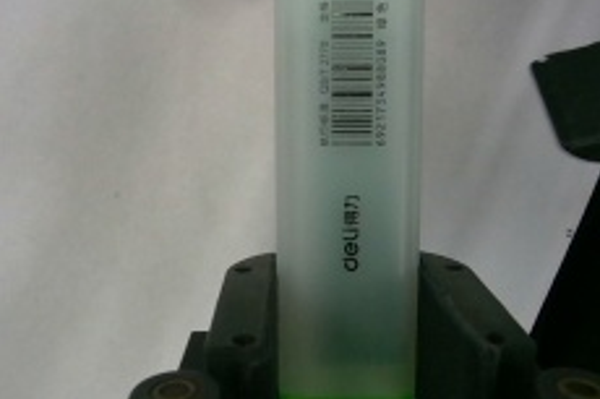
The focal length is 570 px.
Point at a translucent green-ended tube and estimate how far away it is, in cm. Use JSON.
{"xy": [348, 32], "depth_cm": 7.7}
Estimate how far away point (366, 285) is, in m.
0.081
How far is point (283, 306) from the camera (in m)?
0.084
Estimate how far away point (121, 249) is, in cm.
16.4
